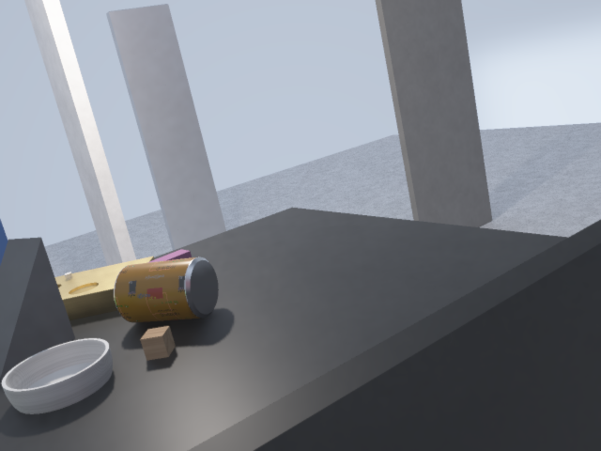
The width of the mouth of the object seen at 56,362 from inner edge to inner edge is 10.0 cm.
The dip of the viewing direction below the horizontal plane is 14°.
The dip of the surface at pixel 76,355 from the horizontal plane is 80°.
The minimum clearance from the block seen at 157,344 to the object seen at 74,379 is 3.2 cm.
